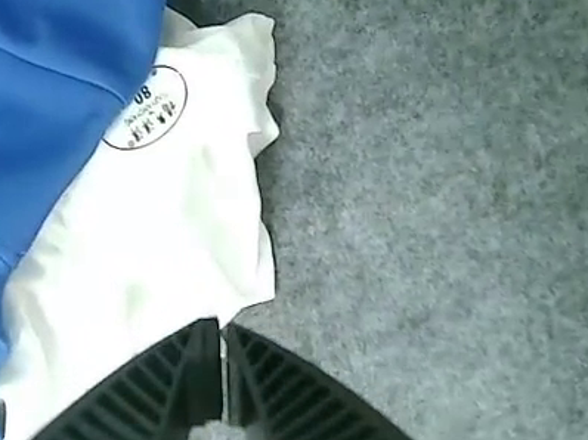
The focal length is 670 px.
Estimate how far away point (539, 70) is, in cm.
21.7
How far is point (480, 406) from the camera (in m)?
0.25
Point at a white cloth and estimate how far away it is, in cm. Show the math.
Pixel: (154, 244)
Endpoints: (56, 206), (235, 312)
Apparent size = sqrt((235 - 56)**2 + (312 - 206)**2) = 208 px
Actual size ~ 6.6 cm
Distance from the camera = focal length * actual size / apparent size = 670 * 6.6 / 208 = 21.3 cm
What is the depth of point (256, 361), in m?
0.12
